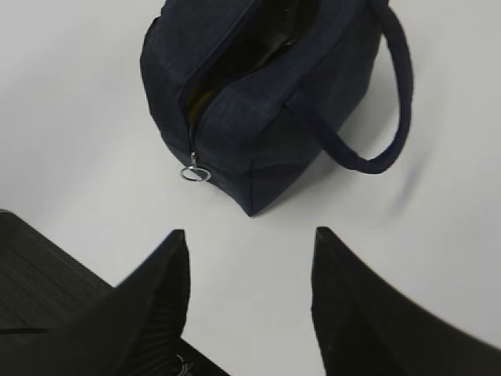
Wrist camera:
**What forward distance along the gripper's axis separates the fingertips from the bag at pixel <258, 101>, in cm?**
Still 16.8 centimeters.

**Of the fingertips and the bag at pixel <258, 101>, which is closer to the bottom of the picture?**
The fingertips are closer to the bottom edge than the bag at pixel <258, 101>.

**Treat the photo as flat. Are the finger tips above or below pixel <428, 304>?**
The finger tips appear above pixel <428, 304> in the photo.

